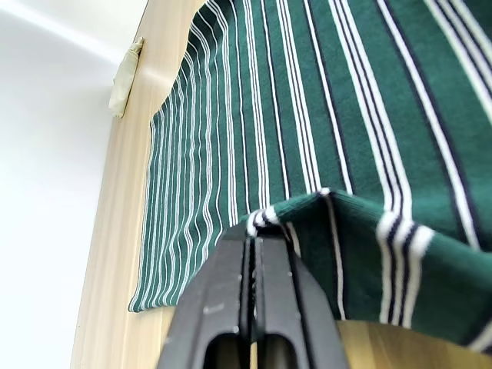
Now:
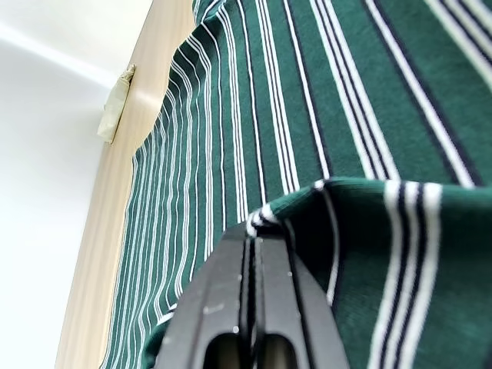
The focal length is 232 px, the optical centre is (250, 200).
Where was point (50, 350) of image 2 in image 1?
[77, 306]
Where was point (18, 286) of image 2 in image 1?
[46, 248]
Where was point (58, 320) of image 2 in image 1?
[84, 279]
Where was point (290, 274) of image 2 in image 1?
on the gripper
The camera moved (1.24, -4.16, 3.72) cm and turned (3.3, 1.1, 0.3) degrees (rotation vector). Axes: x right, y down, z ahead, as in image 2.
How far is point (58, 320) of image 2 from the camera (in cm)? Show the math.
In image 1: (84, 279)
Lens distortion: small
Without the rotation = (84, 279) rotated by (-3.3, -1.1, -0.3) degrees = (74, 296)
Parallax in y = 296 - 320 = -24 px
Pixels from centre = 296 - 200 = 96 px
Depth = (focal length * move down - pixels from centre * move ahead) / parallax = (232 * (-4.16) - 96 * 3.72) / (-24) = (-965.12 - 357.12) / (-24) = -1322.24 / (-24) = 55.1 cm
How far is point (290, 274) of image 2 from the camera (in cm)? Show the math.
In image 1: it moves with the camera, so can't triangulate
Depth by eye: about 6.0 cm
